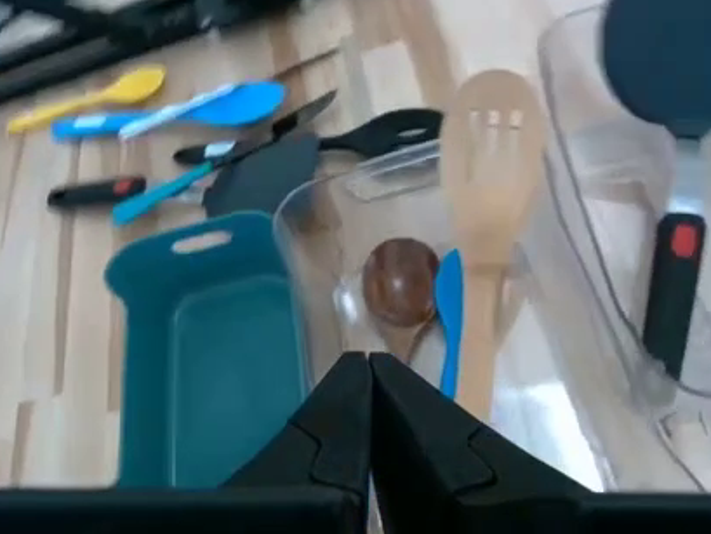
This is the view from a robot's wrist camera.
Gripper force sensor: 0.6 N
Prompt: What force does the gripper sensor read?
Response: 0.6 N

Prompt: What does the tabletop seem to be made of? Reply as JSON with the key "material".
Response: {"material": "wood"}

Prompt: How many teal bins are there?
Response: One

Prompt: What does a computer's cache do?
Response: It keeps frequently used data close at hand so it can be accessed faster.

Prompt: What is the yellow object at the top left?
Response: A yellow spoon

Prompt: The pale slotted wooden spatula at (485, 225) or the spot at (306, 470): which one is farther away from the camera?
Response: The pale slotted wooden spatula at (485, 225)

